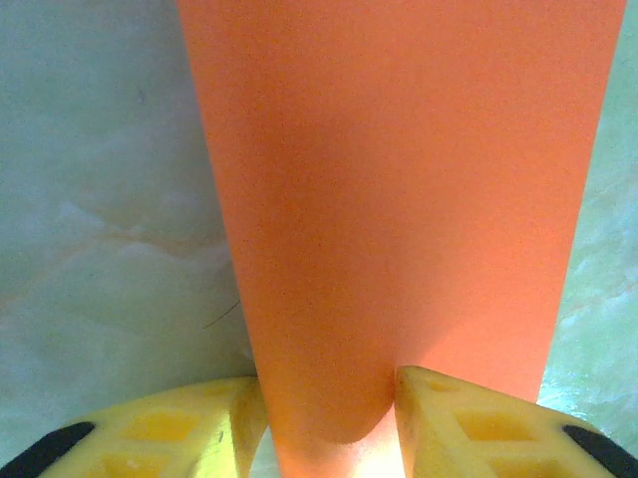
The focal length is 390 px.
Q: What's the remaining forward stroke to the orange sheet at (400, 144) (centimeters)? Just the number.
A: 0.6
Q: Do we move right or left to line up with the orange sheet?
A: right
